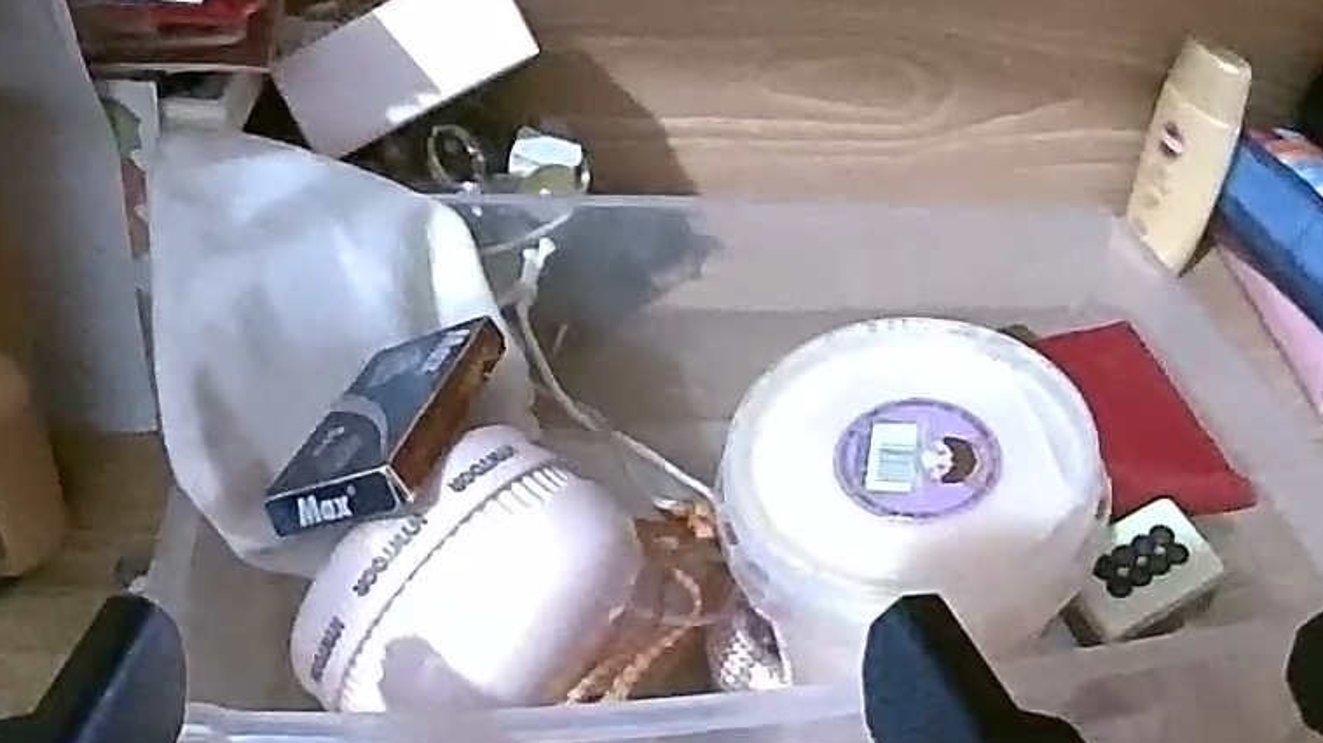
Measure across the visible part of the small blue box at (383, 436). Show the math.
Real size ≈ 5.0 cm
Endpoints: (298, 537), (485, 318)
Size in the image = √((485 − 298)² + (537 − 318)²) = 288 px
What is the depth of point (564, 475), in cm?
17.4
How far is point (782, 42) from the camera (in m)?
0.380
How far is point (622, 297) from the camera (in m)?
0.293
